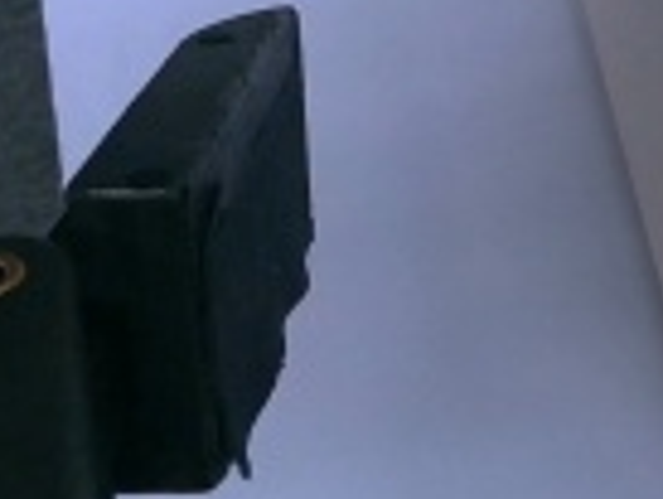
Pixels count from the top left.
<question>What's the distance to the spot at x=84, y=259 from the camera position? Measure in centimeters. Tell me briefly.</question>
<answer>8.1 centimeters from the camera.</answer>
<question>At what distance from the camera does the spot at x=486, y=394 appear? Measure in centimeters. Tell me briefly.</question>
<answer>Estimated at 23.5 centimeters.</answer>
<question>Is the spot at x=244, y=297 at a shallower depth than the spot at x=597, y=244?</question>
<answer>Yes.</answer>
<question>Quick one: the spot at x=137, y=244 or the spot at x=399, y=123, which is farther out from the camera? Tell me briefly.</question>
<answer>The spot at x=399, y=123 is further away.</answer>
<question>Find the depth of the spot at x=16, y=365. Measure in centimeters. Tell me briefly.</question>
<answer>It's about 7.1 centimeters away.</answer>
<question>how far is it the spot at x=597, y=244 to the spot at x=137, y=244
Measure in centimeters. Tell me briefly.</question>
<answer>About 17.9 centimeters apart.</answer>
